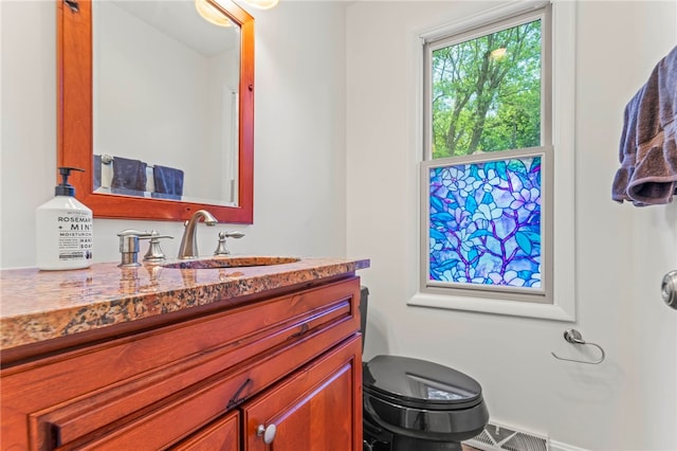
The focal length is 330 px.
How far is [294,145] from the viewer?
149 cm

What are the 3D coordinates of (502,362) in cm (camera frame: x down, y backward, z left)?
(61, -147, -74)

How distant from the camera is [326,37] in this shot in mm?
1732

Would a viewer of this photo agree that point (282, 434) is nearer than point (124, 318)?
No

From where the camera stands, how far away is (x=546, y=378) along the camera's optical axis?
1393 millimetres

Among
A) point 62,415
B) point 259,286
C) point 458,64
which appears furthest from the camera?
point 458,64

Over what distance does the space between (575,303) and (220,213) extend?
143 centimetres

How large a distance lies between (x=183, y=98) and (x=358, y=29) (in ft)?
4.11

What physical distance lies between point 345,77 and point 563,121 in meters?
1.12

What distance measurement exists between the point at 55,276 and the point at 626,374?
5.94 feet

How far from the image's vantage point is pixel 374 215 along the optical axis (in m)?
1.80

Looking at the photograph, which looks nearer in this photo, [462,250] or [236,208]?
[236,208]

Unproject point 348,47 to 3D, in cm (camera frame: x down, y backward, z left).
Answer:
(-103, -190, -6)

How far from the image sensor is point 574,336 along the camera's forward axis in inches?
52.3

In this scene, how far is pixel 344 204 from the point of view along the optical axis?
1.87 metres

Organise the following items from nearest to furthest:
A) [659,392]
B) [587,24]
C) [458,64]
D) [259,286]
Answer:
[259,286] → [659,392] → [587,24] → [458,64]

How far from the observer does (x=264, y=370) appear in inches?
22.3

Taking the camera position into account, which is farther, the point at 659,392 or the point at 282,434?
the point at 659,392

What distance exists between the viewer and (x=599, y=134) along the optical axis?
131 centimetres

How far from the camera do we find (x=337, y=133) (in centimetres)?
182

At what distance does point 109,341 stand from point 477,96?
5.81 ft

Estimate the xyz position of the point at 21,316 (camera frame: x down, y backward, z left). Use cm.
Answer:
(8, -29, 28)

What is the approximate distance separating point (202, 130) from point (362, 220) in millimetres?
999
